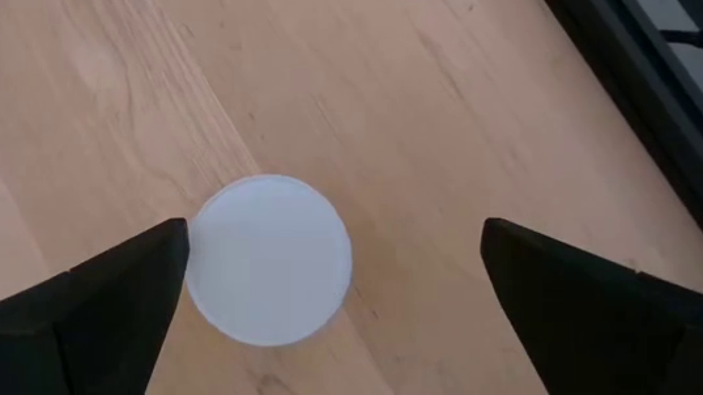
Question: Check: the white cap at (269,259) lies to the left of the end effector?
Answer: Yep.

